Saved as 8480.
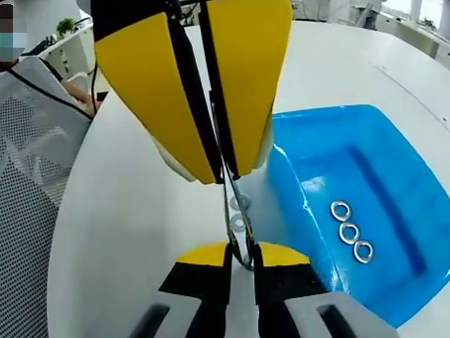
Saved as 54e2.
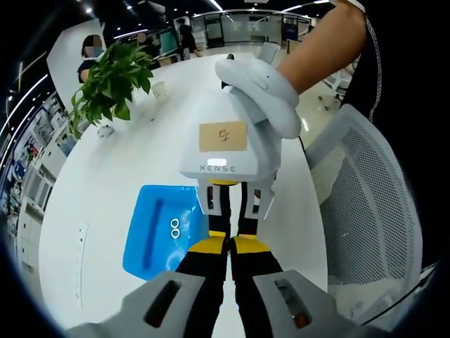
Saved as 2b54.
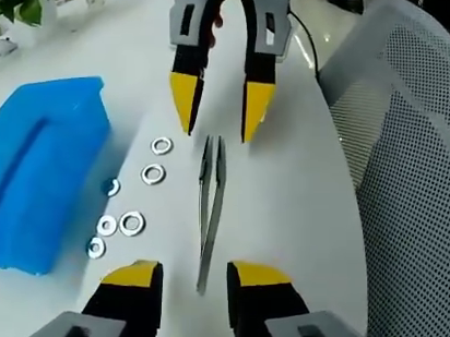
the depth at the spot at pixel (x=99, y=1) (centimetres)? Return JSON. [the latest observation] {"estimate_cm": 45.4}
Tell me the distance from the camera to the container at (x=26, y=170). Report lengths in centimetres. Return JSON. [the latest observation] {"estimate_cm": 16.1}
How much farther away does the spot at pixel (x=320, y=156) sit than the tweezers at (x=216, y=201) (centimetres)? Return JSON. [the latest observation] {"estimate_cm": 3.0}
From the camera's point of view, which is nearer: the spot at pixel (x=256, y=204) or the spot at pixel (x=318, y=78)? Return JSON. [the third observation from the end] {"estimate": "spot at pixel (x=256, y=204)"}
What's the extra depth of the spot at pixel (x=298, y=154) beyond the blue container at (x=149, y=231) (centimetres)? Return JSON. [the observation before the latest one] {"estimate_cm": 8.4}
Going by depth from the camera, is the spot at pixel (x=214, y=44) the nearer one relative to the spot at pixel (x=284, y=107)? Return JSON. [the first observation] {"estimate": true}
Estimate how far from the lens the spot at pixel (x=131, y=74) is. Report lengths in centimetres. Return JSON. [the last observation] {"estimate_cm": 25.7}
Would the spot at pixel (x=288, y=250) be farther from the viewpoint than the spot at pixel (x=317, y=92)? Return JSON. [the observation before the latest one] {"estimate": false}
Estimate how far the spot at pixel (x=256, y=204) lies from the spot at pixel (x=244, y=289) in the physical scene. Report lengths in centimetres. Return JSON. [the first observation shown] {"estimate_cm": 6.9}
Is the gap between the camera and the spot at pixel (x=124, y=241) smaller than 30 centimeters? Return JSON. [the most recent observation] {"estimate": true}
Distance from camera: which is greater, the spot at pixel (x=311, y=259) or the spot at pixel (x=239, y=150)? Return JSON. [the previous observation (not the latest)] {"estimate": "spot at pixel (x=311, y=259)"}
